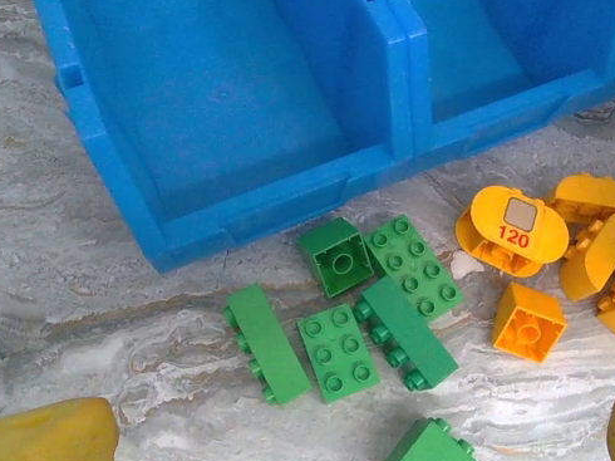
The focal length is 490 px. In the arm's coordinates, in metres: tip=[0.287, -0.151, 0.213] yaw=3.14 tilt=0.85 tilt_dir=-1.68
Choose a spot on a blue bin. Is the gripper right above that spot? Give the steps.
Blue bin: pixel (384, 62)
Going straight down, the gripper lands at: (315, 435)
Offset right in the image ≈ 0.024 m
Offset up in the image ≈ 0.168 m
Image right, in the arm's axes = (cos(yaw), sin(yaw)) = (cos(3.14), sin(3.14)) = (-1.000, 0.002)
Image up, in the arm's axes = (-sin(yaw), cos(yaw)) = (-0.002, -1.000)
Move = offset right × image right + offset up × image up = 0.024 × (-1.000, 0.002) + 0.168 × (-0.002, -1.000) = (-0.024, -0.168) m
Goal = tip + move = (0.287, -0.151) + (-0.024, -0.168) = (0.263, -0.319) m
Length of the move = √((-0.024)² + (-0.168)²) = 0.170 m
Lined up (within 0.02 m)? 0.170 ≥ 0.02, so no
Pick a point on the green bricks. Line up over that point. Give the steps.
Green bricks: pixel (409, 268)
Going straight down, the gripper lands at: (315, 435)
Offset right in the image ≈ 0.052 m
Offset up in the image ≈ 0.092 m
Image right, in the arm's axes = (cos(yaw), sin(yaw)) = (cos(3.14), sin(3.14)) = (-1.000, 0.002)
Image up, in the arm's axes = (-sin(yaw), cos(yaw)) = (-0.002, -1.000)
Move = offset right × image right + offset up × image up = 0.052 × (-1.000, 0.002) + 0.092 × (-0.002, -1.000) = (-0.052, -0.092) m
Goal = tip + move = (0.287, -0.151) + (-0.052, -0.092) = (0.235, -0.243) m
Length of the move = √((-0.052)² + (-0.092)²) = 0.106 m
Lined up before moving (within 0.02 m)? 0.106 ≥ 0.02, so no
